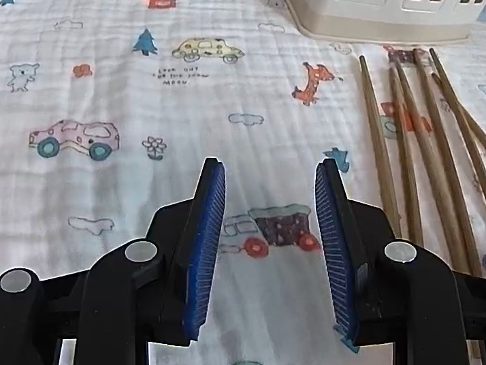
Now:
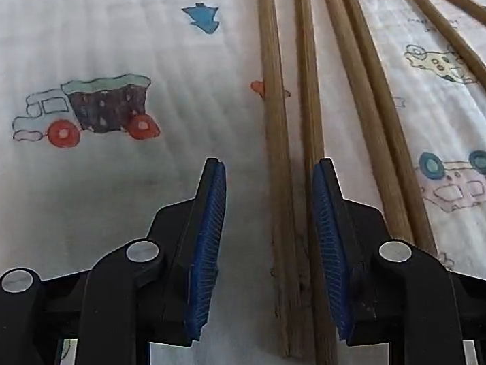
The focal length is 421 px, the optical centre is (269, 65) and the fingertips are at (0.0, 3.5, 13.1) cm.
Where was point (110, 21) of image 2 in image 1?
[273, 161]
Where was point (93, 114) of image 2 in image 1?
[273, 233]
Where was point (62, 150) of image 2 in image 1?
[257, 259]
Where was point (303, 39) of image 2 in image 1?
[406, 175]
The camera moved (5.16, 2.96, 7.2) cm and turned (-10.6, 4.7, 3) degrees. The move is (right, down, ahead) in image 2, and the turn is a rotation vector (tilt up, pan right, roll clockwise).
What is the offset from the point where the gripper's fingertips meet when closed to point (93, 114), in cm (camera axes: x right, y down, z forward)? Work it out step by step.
In image 1: (273, 233)
Lens distortion: too large to triangulate
Estimated depth ≈ 13.9 cm
Right of the camera ≈ -6.2 cm
Down from the camera ≈ 1.8 cm
From the fingertips = (right, down, depth) − fingertips = (-6.2, 1.8, 13.9) − (0.0, 3.5, 13.1) = (-6.2, -1.7, 0.8) cm
Between the fingers? no
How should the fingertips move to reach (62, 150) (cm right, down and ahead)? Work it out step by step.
In image 1: (257, 259)
Lens distortion: too large to triangulate
Estimated depth ≈ 12.7 cm
Right of the camera ≈ -7.0 cm
Down from the camera ≈ 2.9 cm
From the fingertips = (right, down, depth) − fingertips = (-7.0, 2.9, 12.7) − (0.0, 3.5, 13.1) = (-7.0, -0.6, -0.4) cm
Between the fingers? no
